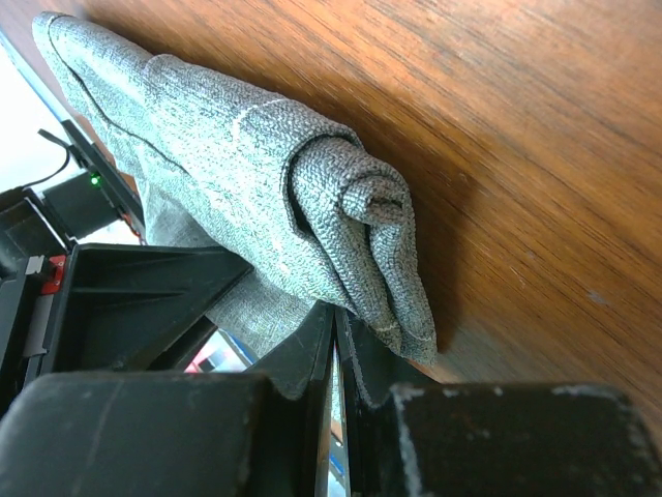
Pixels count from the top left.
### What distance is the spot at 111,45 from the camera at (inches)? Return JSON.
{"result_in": 6.1}

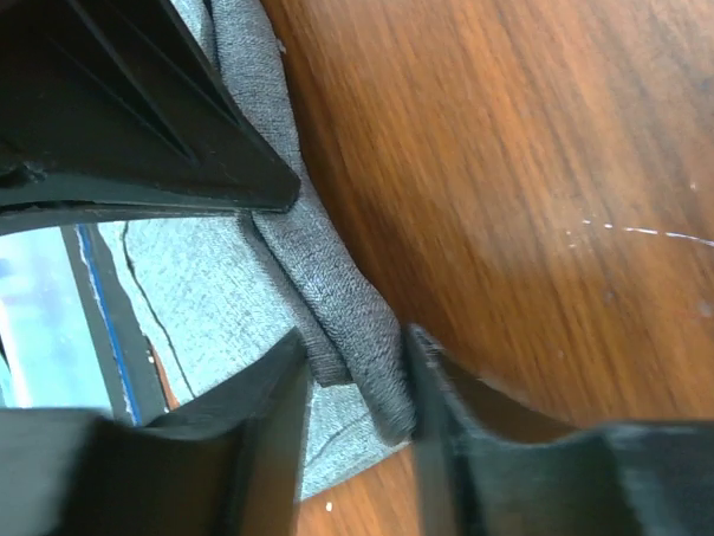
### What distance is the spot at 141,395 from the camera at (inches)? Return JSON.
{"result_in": 14.5}

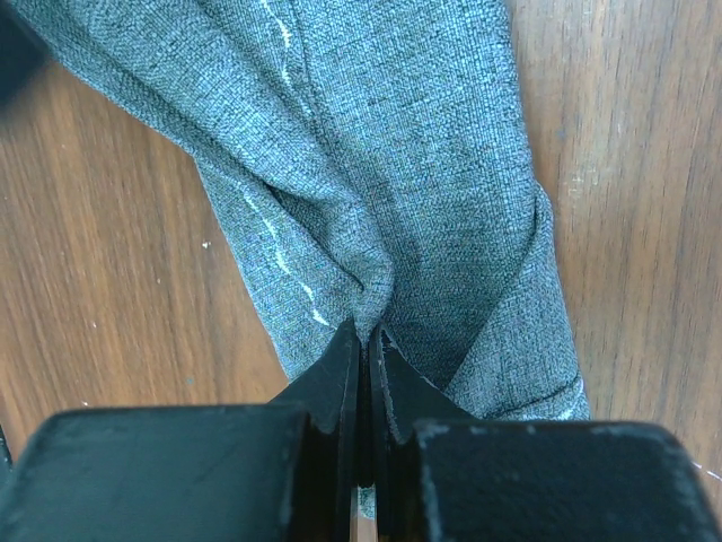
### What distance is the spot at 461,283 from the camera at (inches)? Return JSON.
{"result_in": 5.3}

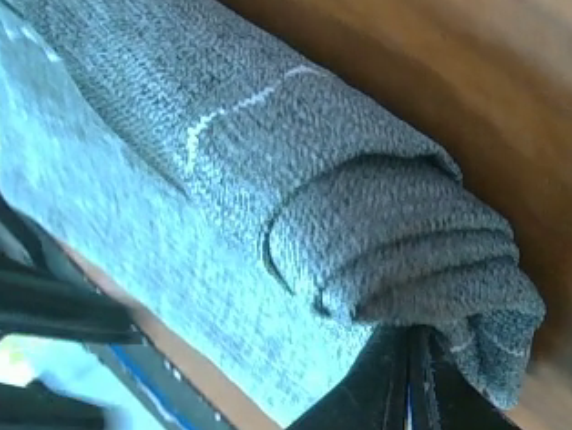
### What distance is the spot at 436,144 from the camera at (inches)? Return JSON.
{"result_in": 4.7}

